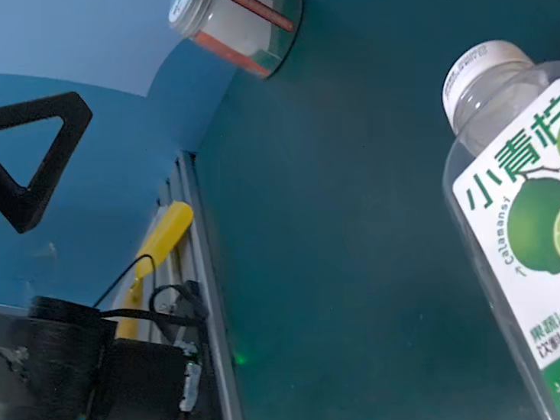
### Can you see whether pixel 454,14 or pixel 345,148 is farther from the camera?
pixel 345,148

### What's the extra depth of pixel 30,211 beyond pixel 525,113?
157mm

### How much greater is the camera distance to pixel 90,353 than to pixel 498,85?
208mm

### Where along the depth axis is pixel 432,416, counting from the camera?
218mm

